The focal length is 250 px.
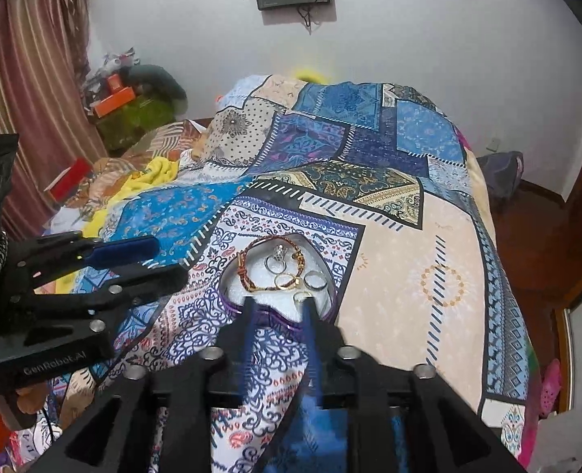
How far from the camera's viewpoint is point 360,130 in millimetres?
603

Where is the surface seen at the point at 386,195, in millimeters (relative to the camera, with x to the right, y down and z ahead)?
(129, -55, 320)

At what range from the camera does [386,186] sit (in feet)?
1.095

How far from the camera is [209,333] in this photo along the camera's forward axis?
0.207m

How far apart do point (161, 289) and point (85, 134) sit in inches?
78.15

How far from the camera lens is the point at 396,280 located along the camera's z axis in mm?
245

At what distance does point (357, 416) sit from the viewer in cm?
5.1

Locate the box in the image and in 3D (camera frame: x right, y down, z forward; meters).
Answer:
(258, 274), at (-0.029, 0.034, 0.225)

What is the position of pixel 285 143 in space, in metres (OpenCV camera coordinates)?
(-0.013, -0.234, 0.600)

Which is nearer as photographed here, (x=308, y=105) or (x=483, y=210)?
(x=483, y=210)

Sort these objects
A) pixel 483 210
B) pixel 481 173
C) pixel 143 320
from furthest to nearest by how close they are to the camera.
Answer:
1. pixel 481 173
2. pixel 483 210
3. pixel 143 320

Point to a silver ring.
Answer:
(313, 279)

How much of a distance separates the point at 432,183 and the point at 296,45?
1272 millimetres

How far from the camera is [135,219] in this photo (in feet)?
1.117

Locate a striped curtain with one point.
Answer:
(19,76)

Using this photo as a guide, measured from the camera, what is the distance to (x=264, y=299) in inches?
8.10

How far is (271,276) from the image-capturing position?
22.6 centimetres

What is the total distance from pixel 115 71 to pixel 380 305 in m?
1.853

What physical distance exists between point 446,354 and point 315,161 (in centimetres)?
35.7

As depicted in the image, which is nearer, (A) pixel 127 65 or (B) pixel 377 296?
(B) pixel 377 296
